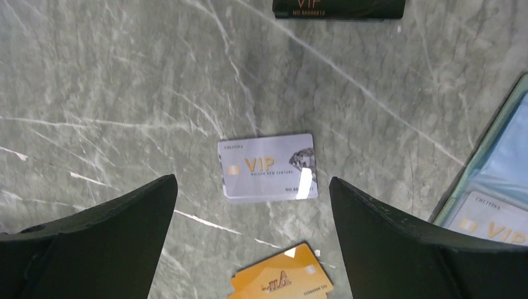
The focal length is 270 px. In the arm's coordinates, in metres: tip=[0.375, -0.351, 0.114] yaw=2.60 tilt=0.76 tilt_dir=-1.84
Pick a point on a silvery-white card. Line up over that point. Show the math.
Silvery-white card: pixel (268, 163)
Spot straight below the gripper: (282, 154)
Offset right in the picture ≈ -0.012 m
Offset up in the picture ≈ -0.009 m
Picture right, in the arm's axes = (cos(yaw), sin(yaw)) = (cos(2.60), sin(2.60)) = (-0.857, 0.516)
Picture up, in the arm's axes = (-sin(yaw), cos(yaw)) = (-0.516, -0.857)
Move = offset right × picture right + offset up × picture up = -0.012 × (-0.857, 0.516) + (-0.009) × (-0.516, -0.857) = (0.015, 0.002) m
Goal = tip + move = (0.375, -0.351) + (0.015, 0.002) = (0.390, -0.349) m
Distance to move = √(0.015² + 0.002²) = 0.015 m
Lined up before the move (within 0.02 m)? 0.015 < 0.02, so yes
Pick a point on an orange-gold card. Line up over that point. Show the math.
Orange-gold card: pixel (288, 276)
Spot straight below the gripper: (282, 154)
Offset right in the picture ≈ 0.008 m
Offset up in the picture ≈ -0.124 m
Picture right, in the arm's axes = (cos(yaw), sin(yaw)) = (cos(2.60), sin(2.60)) = (-0.857, 0.516)
Picture up, in the arm's axes = (-sin(yaw), cos(yaw)) = (-0.516, -0.857)
Move = offset right × picture right + offset up × picture up = 0.008 × (-0.857, 0.516) + (-0.124) × (-0.516, -0.857) = (0.057, 0.110) m
Goal = tip + move = (0.375, -0.351) + (0.057, 0.110) = (0.432, -0.241) m
Distance to move = √(0.057² + 0.110²) = 0.124 m
Lined up before the move (within 0.02 m)? 0.124 ≥ 0.02, so no
